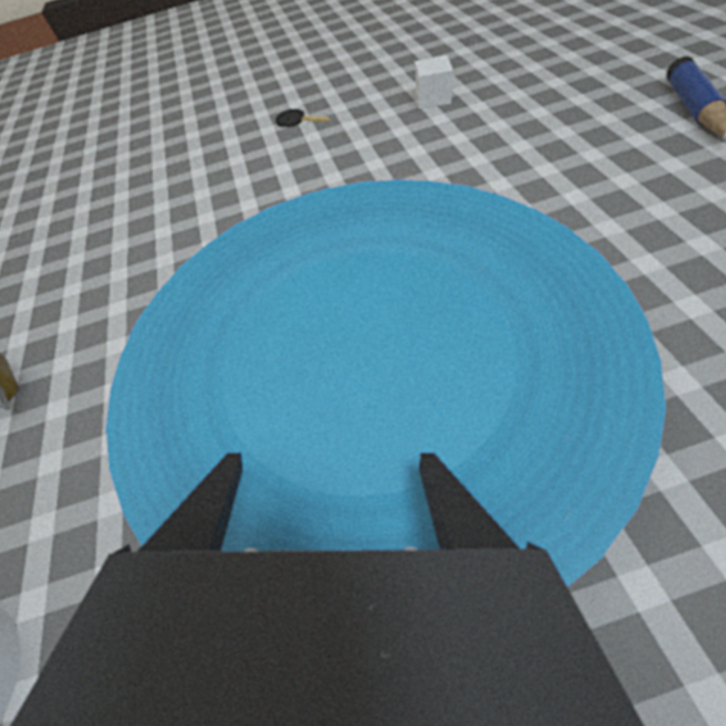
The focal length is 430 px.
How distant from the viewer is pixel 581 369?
17.7cm

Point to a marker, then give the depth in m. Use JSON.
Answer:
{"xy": [700, 97], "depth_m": 0.268}

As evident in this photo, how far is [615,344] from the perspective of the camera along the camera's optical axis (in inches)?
7.06

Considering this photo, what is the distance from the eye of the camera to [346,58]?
1.298ft

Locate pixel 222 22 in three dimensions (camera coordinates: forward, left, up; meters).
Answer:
(0.498, 0.167, 0.399)

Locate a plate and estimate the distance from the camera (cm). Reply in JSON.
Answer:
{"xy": [390, 373], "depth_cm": 19.4}

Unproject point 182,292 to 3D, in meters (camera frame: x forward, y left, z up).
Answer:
(0.228, 0.098, 0.038)

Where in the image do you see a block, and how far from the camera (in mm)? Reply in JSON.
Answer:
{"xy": [433, 81], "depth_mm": 312}

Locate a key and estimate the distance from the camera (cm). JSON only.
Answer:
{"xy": [295, 118], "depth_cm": 33.9}

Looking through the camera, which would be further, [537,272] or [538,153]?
[538,153]

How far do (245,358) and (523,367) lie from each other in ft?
0.421

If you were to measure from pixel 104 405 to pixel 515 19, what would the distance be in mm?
462

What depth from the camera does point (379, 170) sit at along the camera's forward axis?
0.290 metres

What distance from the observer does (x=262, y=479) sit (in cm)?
17.1

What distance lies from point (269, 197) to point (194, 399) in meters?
0.160

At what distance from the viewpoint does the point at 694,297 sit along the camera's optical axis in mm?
203

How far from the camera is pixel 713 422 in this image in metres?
0.170

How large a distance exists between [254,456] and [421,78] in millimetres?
289

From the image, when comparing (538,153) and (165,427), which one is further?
(538,153)

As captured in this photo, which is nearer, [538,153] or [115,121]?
[538,153]

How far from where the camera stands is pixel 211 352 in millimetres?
210
